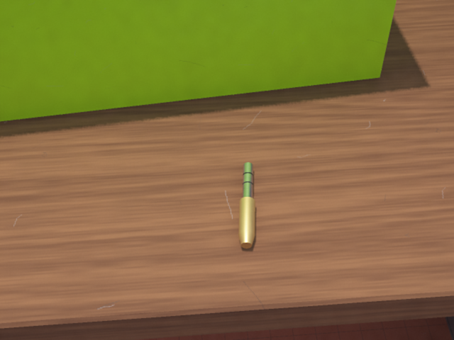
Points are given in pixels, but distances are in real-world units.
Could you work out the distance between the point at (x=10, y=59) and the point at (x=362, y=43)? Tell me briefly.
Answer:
Close to 231mm.
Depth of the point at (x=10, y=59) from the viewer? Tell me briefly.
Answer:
433mm.
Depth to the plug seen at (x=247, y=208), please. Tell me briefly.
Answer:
411mm or so.
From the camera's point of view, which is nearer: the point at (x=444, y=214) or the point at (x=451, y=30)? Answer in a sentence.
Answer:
That would be the point at (x=444, y=214).
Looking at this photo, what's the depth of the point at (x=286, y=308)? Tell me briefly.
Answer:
Looks like 381mm.
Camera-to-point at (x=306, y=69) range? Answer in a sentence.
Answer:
I'd estimate 480mm.
